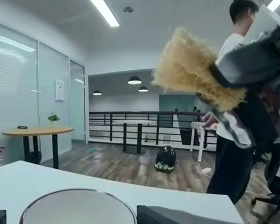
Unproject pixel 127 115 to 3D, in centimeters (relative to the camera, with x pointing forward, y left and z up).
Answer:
(514.7, 40.3, -11.2)

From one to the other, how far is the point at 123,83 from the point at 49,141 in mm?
3989

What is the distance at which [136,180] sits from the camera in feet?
6.83

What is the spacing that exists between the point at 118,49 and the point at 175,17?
1.79 meters

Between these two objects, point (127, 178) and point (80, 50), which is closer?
point (127, 178)

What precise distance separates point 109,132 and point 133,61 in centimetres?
220.3

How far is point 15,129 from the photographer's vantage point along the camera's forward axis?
1594 mm

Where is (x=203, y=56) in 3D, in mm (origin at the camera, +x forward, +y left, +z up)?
(139, -57, 48)

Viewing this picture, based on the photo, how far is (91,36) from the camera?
174.14 inches

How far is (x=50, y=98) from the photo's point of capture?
267.0cm

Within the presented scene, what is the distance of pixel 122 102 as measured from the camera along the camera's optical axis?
19.547ft

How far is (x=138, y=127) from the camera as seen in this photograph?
12.042 feet

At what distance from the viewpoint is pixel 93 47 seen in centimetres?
442.6

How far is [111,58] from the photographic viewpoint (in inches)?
172.62

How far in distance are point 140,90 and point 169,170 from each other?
3.91 meters

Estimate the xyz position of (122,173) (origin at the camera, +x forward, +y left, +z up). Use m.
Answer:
(2.286, 0.229, -0.960)

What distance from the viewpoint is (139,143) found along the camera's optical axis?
368.9 centimetres

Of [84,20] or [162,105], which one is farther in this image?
[162,105]

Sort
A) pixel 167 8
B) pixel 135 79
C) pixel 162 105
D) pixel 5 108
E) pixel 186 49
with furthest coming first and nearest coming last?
pixel 162 105, pixel 135 79, pixel 167 8, pixel 5 108, pixel 186 49

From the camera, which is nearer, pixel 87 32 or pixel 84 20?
pixel 84 20

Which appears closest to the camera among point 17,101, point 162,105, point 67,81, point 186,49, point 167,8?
point 186,49

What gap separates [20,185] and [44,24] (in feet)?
11.40

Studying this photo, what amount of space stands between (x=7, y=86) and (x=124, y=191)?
7.738ft
